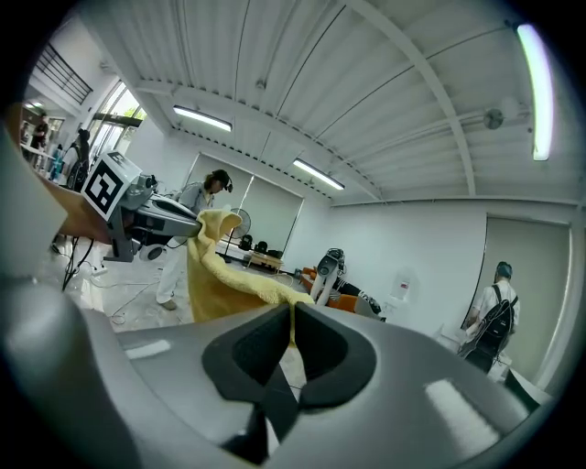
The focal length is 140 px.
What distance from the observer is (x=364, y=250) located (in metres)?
3.101

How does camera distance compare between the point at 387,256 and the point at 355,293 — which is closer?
the point at 387,256

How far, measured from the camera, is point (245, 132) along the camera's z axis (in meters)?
2.464

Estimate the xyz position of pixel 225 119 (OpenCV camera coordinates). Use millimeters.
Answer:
(-1319, -2268, 2143)

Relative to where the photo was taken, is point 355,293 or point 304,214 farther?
point 304,214

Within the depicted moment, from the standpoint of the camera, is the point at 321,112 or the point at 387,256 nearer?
the point at 321,112

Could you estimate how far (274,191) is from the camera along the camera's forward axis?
13.865ft

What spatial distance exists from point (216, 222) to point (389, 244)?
3.231 meters

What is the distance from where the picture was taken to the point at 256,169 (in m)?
3.838

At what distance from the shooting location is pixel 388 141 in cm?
151.0

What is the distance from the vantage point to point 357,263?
10.371 feet

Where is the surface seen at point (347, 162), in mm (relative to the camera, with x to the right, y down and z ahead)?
(1059, -1359, 2387)

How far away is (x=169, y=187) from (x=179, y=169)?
57.1 centimetres

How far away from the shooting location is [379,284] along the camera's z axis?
2484 millimetres

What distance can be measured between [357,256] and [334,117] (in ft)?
9.634

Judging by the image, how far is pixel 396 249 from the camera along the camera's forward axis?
7.920ft

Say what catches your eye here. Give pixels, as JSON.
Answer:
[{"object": "towel", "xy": [214, 271]}]

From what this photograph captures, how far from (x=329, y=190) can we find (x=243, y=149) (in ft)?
9.076
